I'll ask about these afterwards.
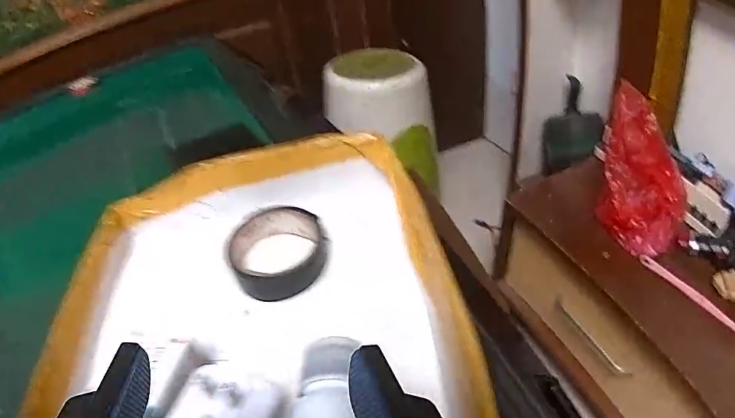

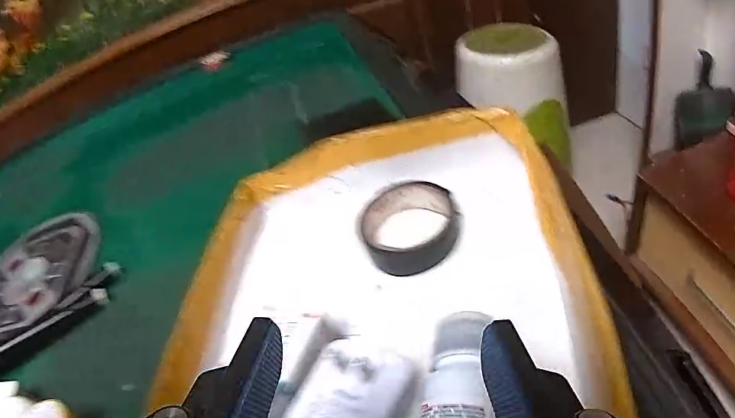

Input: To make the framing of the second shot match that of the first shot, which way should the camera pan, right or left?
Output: Right.
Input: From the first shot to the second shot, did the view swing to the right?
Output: No.
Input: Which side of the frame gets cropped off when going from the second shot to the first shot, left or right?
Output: Left.
